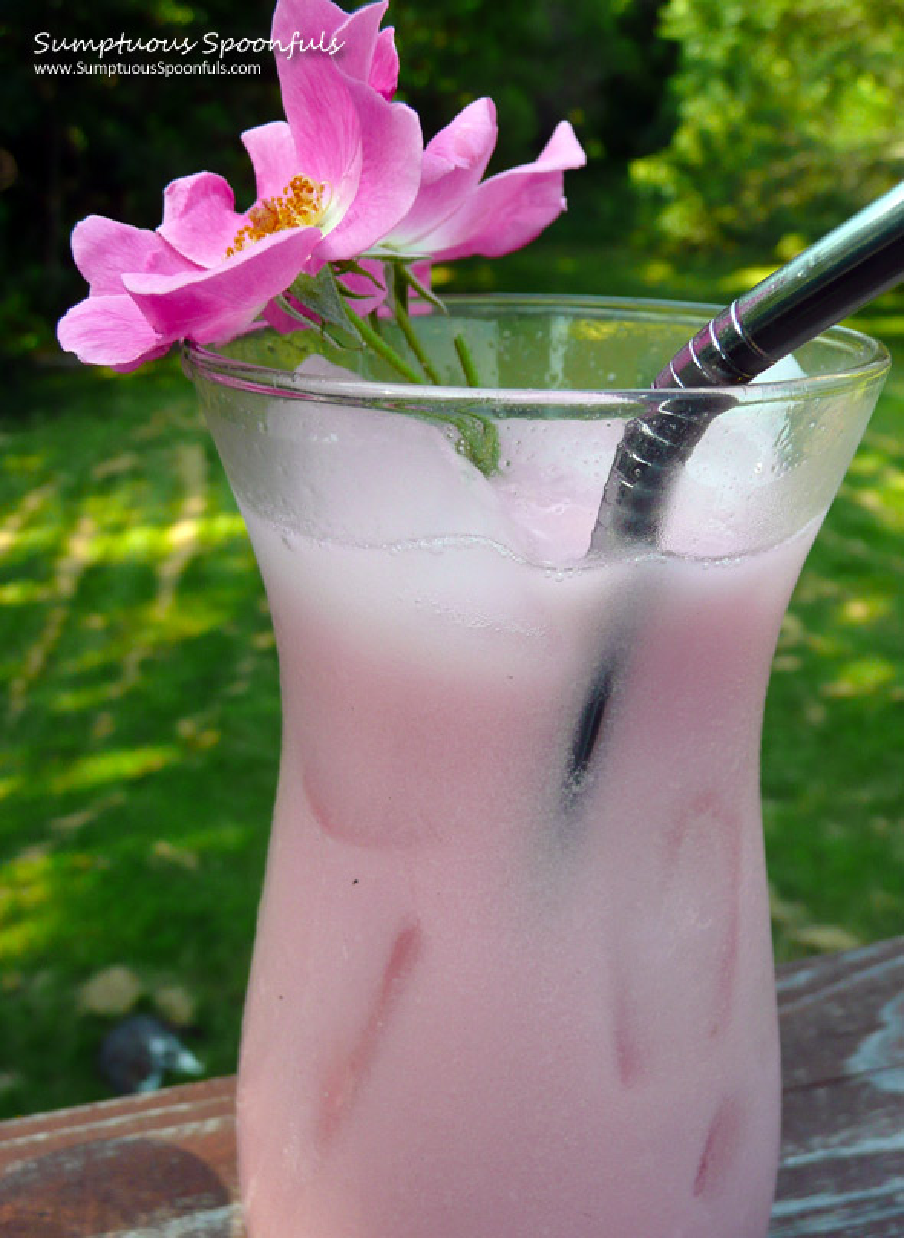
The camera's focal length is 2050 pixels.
(1) Say the depth of the flower petal @ [224, 288].
Solution: 22.1 cm.
(2) the depth at the green stem @ [411, 331]?
Solution: 25.0 cm.
(3) Find the distance between the yellow stamen @ [282, 212] and the camera.
Solution: 23.5 cm.
